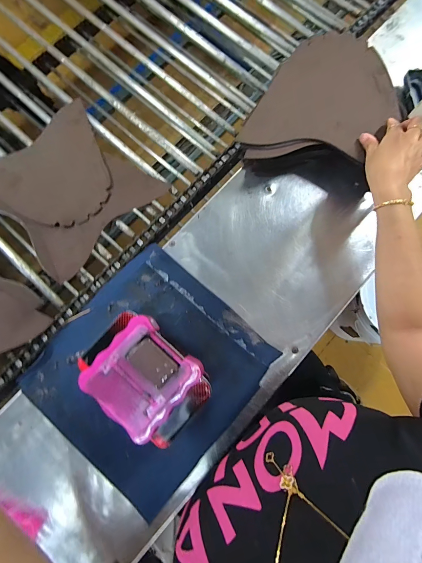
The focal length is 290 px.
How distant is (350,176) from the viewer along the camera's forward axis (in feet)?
1.725

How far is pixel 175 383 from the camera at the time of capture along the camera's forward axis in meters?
0.335

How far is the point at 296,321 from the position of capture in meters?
0.481

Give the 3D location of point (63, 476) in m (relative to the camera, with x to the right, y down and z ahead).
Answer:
(-0.225, 0.297, 0.439)

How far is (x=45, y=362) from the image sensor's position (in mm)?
454

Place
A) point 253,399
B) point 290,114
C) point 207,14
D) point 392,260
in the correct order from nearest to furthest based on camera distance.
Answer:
point 392,260, point 253,399, point 290,114, point 207,14

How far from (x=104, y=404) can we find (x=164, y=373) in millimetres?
75

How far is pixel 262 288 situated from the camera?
48.9 centimetres

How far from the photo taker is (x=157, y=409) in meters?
0.328

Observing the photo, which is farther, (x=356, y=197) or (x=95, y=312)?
(x=356, y=197)

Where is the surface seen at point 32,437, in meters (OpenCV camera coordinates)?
(-0.272, 0.237, 0.440)

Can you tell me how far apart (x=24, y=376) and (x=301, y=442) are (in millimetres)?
413

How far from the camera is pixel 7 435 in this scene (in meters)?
0.437

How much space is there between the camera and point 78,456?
1.421ft

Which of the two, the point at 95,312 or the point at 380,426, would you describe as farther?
the point at 95,312

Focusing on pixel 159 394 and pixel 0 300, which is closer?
pixel 159 394

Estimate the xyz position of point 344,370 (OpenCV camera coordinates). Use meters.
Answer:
(0.540, 0.359, 1.170)

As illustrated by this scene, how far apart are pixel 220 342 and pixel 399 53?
690mm

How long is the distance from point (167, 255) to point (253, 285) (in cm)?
15.6

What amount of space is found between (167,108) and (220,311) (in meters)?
0.417

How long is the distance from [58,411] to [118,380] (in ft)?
0.615

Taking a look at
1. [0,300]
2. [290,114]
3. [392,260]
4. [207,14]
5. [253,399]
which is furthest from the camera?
[207,14]

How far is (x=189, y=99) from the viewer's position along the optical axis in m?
0.583
